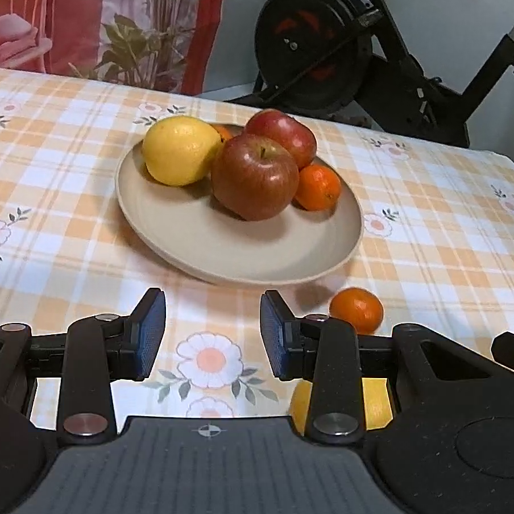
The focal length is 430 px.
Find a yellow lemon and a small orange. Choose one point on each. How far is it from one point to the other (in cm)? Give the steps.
Yellow lemon: at (178, 150), depth ≈ 32.3 cm
Small orange: at (315, 186), depth ≈ 34.0 cm
Gap across the image ≈ 11.3 cm
Depth gap = 34.0 - 32.3 = 1.7 cm
Distance = sqrt(gap across the image^2 + depth gap^2) = sqrt(11.3^2 + 1.7^2) = 11.4 cm
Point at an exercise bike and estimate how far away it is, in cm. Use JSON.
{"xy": [378, 41], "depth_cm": 118.3}
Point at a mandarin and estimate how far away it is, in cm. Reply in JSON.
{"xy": [357, 310], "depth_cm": 24.9}
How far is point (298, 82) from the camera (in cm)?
144.4
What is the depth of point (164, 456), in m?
0.053
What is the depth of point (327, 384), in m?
0.073
